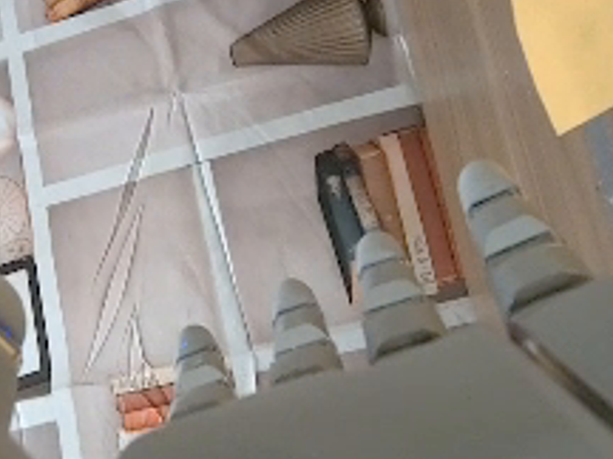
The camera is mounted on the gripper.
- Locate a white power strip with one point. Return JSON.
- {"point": null}
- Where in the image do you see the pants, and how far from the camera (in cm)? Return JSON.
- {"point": null, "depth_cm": null}
